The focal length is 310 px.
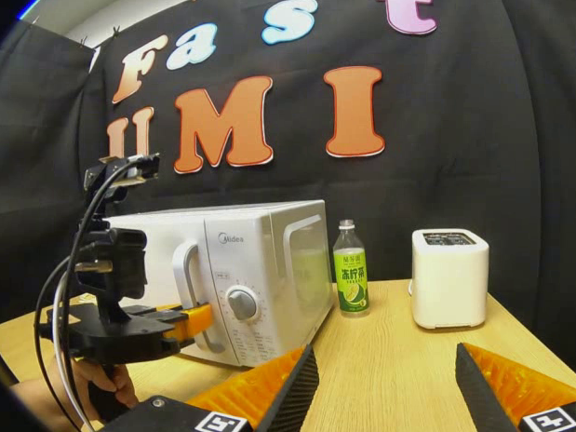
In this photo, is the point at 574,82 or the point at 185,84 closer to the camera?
the point at 574,82

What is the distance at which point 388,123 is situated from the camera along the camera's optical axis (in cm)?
69.6

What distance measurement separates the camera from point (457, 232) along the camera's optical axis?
49.0 cm

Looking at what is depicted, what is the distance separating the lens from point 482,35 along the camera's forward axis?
58.2 centimetres

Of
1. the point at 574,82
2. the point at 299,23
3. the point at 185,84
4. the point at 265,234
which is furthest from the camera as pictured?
the point at 185,84

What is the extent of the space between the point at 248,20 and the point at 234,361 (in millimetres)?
1065

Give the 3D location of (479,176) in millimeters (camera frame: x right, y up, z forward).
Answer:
(480, 120, 631)

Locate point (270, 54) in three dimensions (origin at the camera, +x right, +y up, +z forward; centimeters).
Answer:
(-9.4, 54.6, 78.0)

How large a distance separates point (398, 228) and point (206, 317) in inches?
21.57

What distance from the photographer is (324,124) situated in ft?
2.44

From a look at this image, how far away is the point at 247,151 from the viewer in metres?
0.81

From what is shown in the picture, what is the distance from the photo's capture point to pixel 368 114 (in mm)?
710

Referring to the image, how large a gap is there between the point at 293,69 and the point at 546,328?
1112mm

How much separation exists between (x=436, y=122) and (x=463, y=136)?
0.08 meters

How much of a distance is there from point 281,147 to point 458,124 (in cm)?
47.7

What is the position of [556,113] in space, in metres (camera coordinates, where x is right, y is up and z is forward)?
(0.660, 0.321, 0.478)

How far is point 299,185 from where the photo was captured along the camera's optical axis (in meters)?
0.78

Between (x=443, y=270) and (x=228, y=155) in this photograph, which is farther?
(x=228, y=155)

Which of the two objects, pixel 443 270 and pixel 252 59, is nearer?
pixel 443 270

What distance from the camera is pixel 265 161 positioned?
79.8 centimetres

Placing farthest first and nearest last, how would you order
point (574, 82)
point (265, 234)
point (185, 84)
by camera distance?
1. point (185, 84)
2. point (574, 82)
3. point (265, 234)

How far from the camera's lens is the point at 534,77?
1.720ft

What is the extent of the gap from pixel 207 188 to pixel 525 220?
90.0 centimetres
